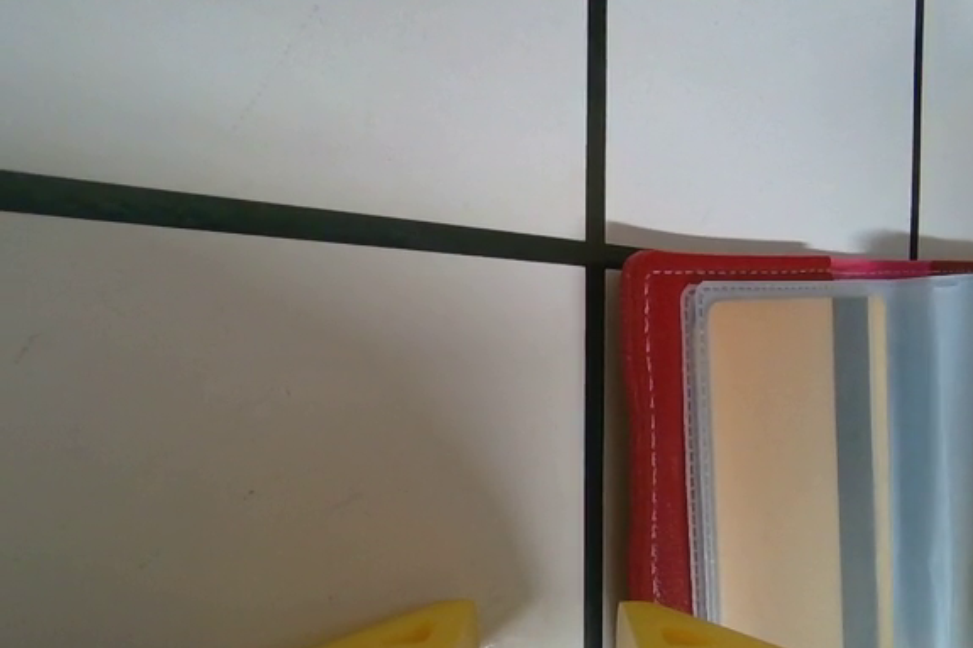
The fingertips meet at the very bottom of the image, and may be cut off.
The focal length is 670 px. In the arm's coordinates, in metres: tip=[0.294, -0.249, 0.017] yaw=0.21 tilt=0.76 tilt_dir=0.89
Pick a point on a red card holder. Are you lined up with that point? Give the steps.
Red card holder: pixel (655, 278)
Going straight down, the gripper lands at: (516, 615)
Error right in the image ≈ 0.021 m
Error up in the image ≈ 0.052 m
Image right, in the arm's axes = (cos(yaw), sin(yaw)) = (cos(0.21), sin(0.21)) = (0.978, 0.208)
Image up, in the arm's axes = (-sin(yaw), cos(yaw)) = (-0.208, 0.978)
Move = error right * image right + error up * image up = 0.021 * (0.978, 0.208) + 0.052 * (-0.208, 0.978) = (0.010, 0.055) m
New position = tip + move = (0.294, -0.249) + (0.010, 0.055) = (0.304, -0.194) m
Length of the move = sqrt(0.010^2 + 0.055^2) = 0.056 m
Lined up (within 0.02 m)? 0.056 >= 0.02, so no
